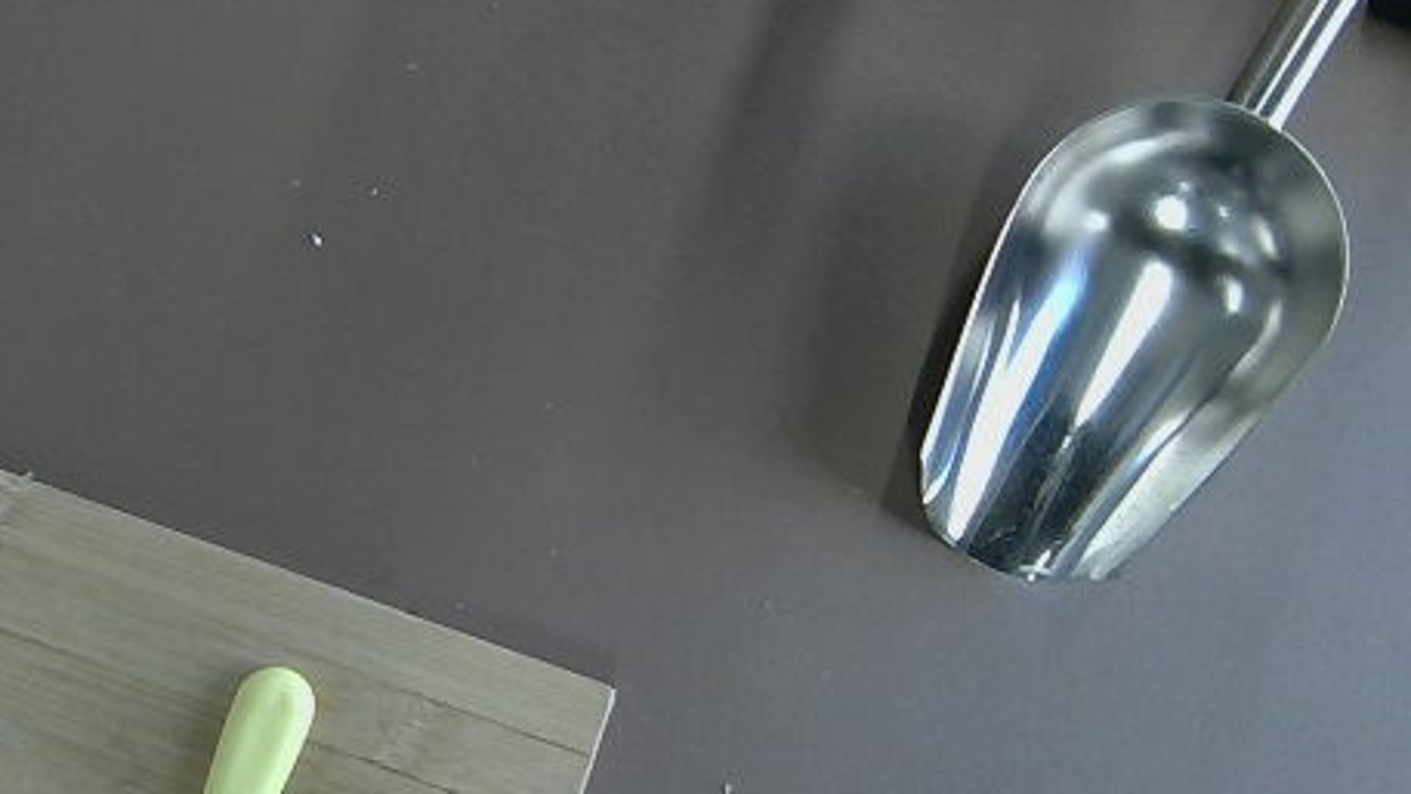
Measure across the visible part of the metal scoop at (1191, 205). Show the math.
Actual size ≈ 9.1 cm
Edges: (1092, 121), (1333, 324)
Size in pixels = √((1333 - 1092)² + (324 - 121)²) = 315 px
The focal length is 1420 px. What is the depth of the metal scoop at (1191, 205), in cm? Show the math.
Distance from the camera = focal length × actual size / size in pixels = 1420 × 9.1 / 315 = 41.0 cm
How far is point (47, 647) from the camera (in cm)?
40.1
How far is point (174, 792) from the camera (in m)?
0.397
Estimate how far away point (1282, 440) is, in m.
0.447
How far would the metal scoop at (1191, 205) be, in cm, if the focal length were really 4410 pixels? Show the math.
Distance from the camera = focal length × actual size / size in pixels = 4410 × 9.1 / 315 = 127.4 cm
